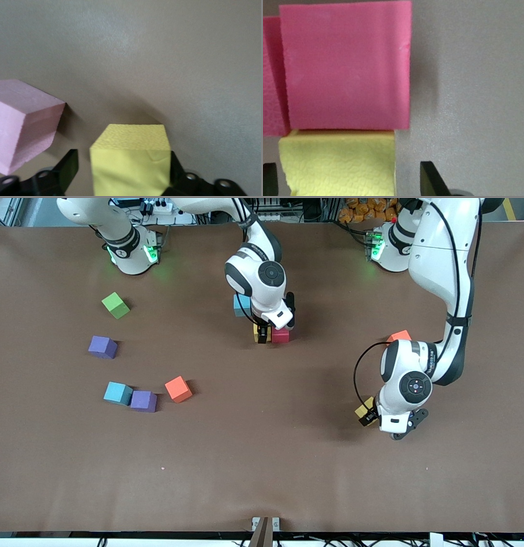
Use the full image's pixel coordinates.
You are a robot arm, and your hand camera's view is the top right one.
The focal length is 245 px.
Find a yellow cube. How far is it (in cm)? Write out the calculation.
Pixel: (342, 180)
Edges: (286, 179), (395, 179)
Size in the image = 395 - 286 = 109 px
Actual size ≈ 5.5 cm
Distance = focal length · actual size / size in the image = 245 · 5.5 / 109 = 12.4 cm
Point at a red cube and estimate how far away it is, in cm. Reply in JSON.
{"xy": [344, 72], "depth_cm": 11.3}
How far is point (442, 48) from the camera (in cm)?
16.5
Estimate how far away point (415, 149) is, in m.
0.183
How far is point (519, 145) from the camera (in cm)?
17.6
